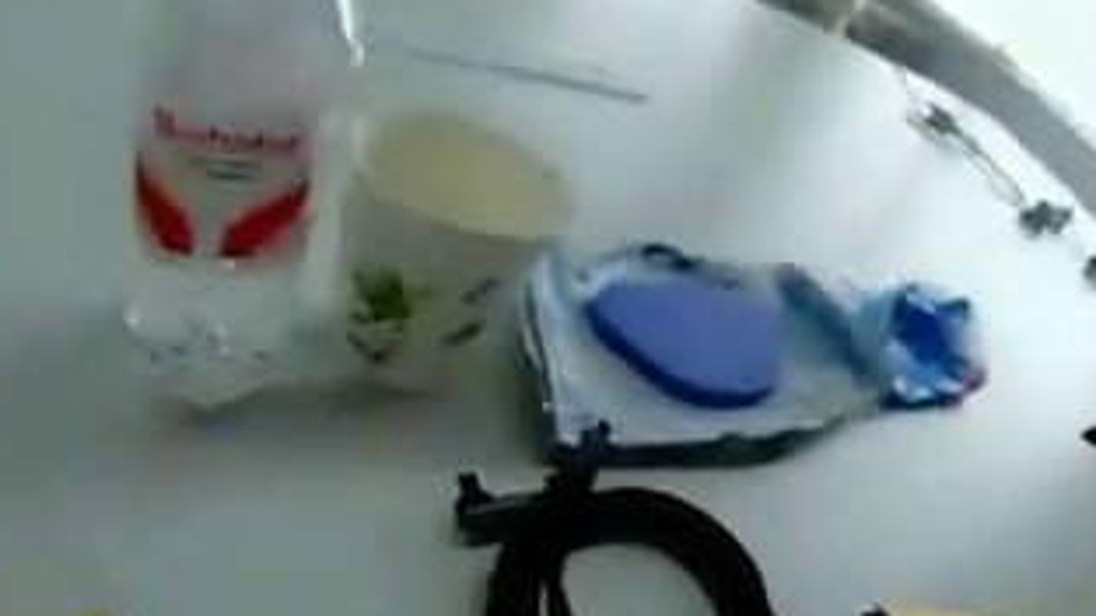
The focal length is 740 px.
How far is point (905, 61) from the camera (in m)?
2.14
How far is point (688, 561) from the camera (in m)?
0.24
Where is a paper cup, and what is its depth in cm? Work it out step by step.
Position in the image: (460, 176)
Endpoints: (425, 385), (473, 127)
Apparent span = √((473 − 425)² + (385 − 127)²) = 262 px
Real span ≈ 9.1 cm
Distance from the camera = focal length × real span ÷ apparent span = 740 × 9.1 ÷ 262 = 25.7 cm
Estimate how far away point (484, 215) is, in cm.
26.1
